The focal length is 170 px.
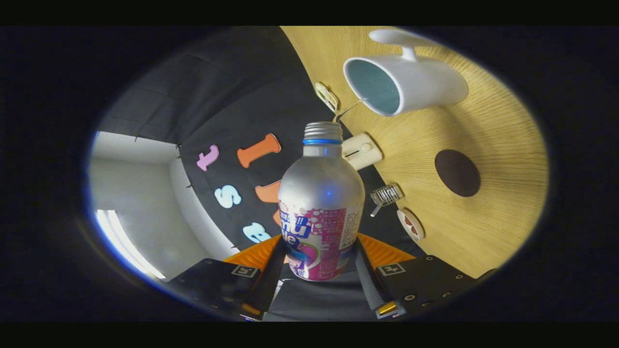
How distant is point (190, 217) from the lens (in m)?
1.257

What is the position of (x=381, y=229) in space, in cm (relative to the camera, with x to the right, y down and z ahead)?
(37.1, 31.5, 80.2)

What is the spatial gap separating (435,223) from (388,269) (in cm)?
33.9

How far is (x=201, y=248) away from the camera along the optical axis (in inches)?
51.62

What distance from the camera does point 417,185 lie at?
0.316m

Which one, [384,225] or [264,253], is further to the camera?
[384,225]

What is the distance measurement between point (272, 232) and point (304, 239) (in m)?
0.911

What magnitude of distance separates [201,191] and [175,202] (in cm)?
69.5

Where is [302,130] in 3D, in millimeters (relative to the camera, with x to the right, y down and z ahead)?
(-61, -372, 818)

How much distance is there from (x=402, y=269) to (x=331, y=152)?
4.03 inches

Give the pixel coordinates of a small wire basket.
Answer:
[386,195]

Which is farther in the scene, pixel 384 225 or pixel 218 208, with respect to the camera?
pixel 218 208

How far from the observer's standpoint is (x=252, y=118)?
867 millimetres

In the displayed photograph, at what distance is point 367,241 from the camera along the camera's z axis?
0.396 feet

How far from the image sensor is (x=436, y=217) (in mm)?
273

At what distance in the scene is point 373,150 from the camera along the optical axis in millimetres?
428

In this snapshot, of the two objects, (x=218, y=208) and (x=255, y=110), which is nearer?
(x=255, y=110)

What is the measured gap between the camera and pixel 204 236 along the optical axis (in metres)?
1.248
